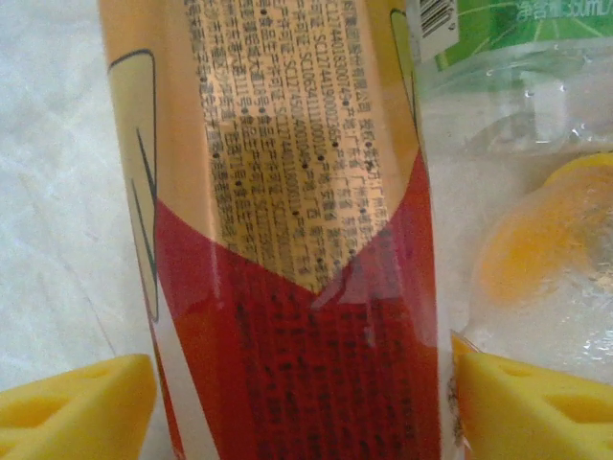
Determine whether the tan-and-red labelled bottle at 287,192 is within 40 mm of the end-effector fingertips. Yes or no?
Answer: no
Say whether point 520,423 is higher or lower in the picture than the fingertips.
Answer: lower
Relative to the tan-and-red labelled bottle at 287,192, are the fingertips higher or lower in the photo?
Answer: lower
